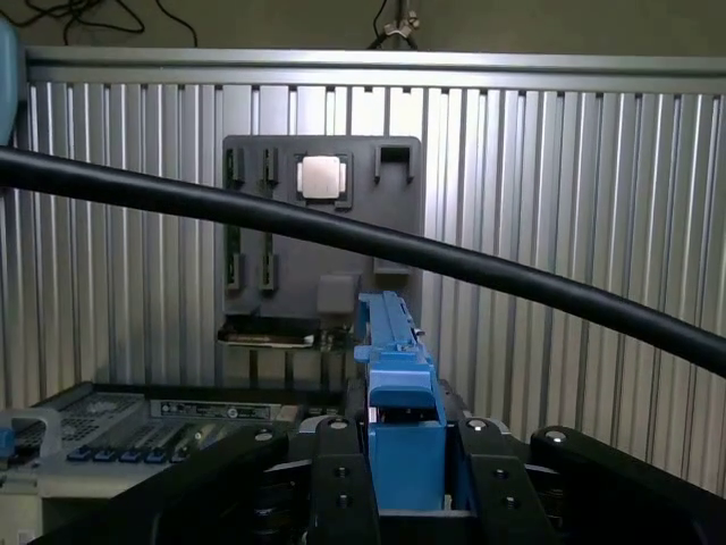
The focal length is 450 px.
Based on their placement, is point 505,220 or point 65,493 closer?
point 65,493

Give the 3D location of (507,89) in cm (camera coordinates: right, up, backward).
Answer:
(15.2, 19.7, -46.5)

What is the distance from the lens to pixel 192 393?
0.479 meters

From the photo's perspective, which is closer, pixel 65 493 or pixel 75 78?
pixel 65 493

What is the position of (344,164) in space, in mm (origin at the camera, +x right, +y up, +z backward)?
(-19, 115, -454)

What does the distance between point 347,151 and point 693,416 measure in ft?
1.546

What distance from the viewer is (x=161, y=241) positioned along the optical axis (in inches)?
19.02

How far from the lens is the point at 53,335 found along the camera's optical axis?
19.32 inches

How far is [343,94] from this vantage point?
0.467 metres

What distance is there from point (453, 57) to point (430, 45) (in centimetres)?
96.0

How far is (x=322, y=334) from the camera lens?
42.1 centimetres

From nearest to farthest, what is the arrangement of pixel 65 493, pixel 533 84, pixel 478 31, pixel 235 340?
pixel 65 493
pixel 235 340
pixel 533 84
pixel 478 31

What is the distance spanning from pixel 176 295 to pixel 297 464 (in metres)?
0.428

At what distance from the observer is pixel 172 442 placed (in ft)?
1.361

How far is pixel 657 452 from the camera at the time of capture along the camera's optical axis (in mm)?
487

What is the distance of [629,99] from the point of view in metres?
0.464

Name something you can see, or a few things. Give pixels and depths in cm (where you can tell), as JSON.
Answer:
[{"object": "chip", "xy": [320, 178], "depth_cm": 45.3}, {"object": "black cable", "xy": [454, 262]}, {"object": "fixture", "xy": [320, 227]}, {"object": "disk", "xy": [399, 375], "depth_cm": 11.9}]

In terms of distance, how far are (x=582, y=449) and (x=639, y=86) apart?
1.621 feet
